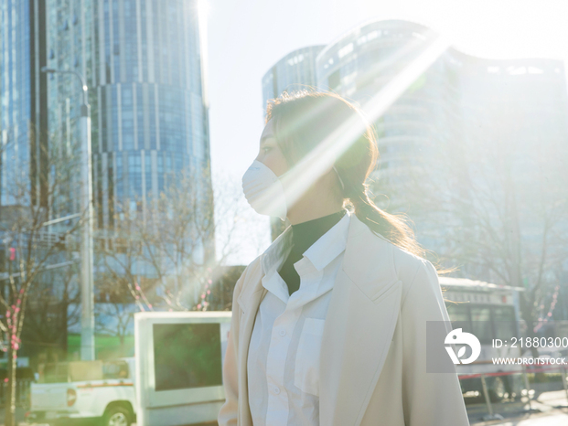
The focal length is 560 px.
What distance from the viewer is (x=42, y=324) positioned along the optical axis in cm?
3466

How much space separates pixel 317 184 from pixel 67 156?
1393 centimetres

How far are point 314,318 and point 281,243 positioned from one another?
52cm

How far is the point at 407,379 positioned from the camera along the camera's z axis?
5.47 feet

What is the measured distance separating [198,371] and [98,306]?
31228mm

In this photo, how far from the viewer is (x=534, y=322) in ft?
65.4

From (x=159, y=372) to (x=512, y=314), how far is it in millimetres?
11192

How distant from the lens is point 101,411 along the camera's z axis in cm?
1157

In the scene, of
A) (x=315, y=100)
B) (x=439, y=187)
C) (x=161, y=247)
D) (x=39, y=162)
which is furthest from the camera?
(x=161, y=247)

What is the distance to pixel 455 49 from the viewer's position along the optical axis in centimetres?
7203

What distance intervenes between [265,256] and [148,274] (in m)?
45.7

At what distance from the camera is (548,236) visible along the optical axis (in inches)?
827

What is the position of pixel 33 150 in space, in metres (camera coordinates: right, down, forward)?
(-6.49, -1.62, 14.42)

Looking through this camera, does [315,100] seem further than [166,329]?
No

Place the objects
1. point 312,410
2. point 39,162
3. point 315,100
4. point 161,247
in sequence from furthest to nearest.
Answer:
point 161,247, point 39,162, point 315,100, point 312,410

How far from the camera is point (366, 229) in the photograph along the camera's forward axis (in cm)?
189

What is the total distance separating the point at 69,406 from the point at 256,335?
10838mm

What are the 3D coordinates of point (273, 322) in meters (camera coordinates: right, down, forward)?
(-0.04, 0.39, 2.00)

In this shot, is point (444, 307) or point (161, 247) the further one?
point (161, 247)

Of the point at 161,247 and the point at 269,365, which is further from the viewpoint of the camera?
the point at 161,247

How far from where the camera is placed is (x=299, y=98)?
209 cm

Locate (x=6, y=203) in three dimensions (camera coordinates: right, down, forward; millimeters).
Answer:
(-8391, -291, 16856)

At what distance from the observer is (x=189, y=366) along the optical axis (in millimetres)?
10594
